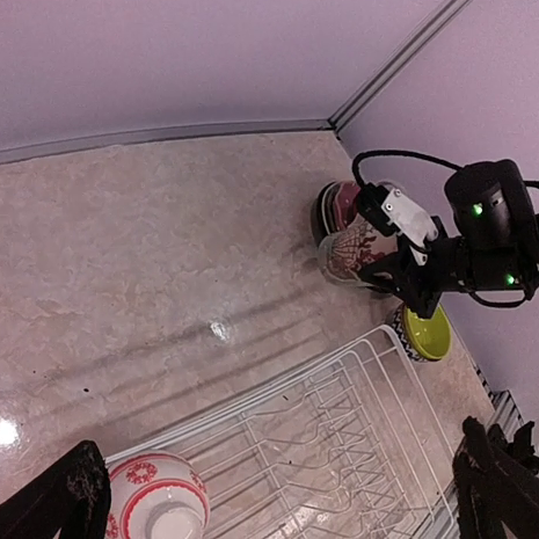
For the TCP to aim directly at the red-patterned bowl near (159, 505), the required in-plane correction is 0.093 metres to the left and 0.213 metres down.
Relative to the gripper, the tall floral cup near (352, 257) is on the right.
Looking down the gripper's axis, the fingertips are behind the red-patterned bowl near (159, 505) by 0.104 metres.
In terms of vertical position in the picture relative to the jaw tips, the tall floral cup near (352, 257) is further up.
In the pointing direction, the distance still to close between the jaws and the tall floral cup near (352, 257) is 0.399 metres.
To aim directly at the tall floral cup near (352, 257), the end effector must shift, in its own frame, down.
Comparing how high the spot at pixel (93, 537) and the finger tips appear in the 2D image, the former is lower.
